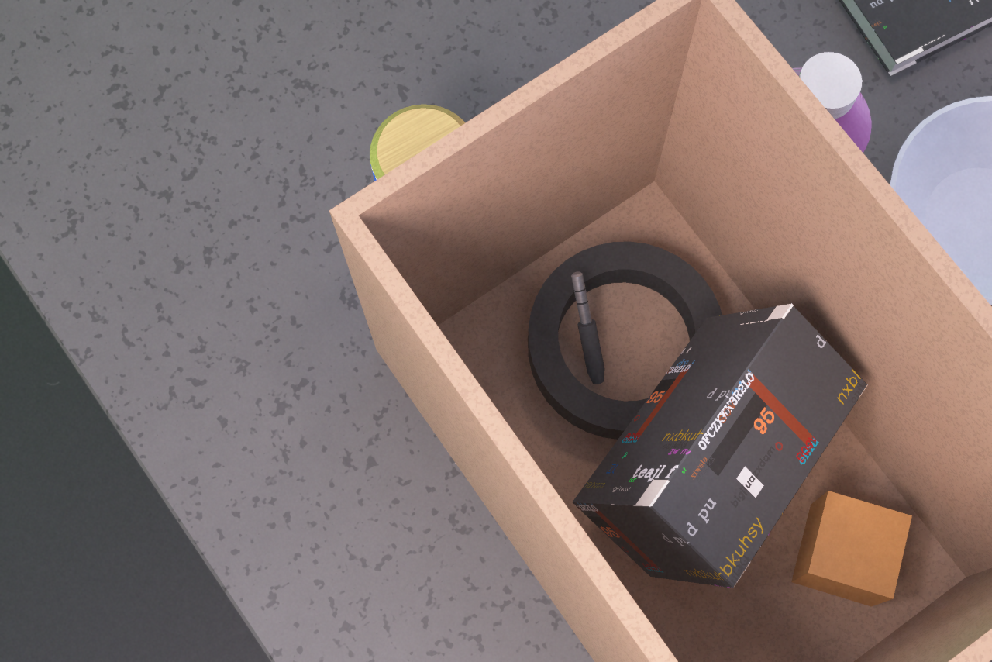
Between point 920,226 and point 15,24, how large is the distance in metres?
0.566

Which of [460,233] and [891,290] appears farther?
[460,233]

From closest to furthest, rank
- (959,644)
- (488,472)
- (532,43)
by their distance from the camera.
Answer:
(959,644) → (488,472) → (532,43)

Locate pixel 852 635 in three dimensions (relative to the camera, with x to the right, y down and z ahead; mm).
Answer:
(191, 163, 749)

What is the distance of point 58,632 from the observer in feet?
4.610

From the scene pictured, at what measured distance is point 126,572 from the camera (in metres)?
1.421

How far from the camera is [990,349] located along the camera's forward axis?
576 mm

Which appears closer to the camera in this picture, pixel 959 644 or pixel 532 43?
pixel 959 644

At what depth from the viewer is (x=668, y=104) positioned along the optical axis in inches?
28.24

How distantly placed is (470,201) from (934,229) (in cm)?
30.8

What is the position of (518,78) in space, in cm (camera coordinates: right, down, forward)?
(1.3, -15.3, 84.6)

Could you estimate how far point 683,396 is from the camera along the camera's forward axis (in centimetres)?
69.2

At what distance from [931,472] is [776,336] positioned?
0.120 m

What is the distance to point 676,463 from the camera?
25.35 inches

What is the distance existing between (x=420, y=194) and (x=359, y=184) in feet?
0.733

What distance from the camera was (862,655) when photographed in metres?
0.743

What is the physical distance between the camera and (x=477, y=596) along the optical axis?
2.492 ft

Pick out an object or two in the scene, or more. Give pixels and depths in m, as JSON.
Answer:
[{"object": "box", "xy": [722, 446], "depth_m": 0.652}]
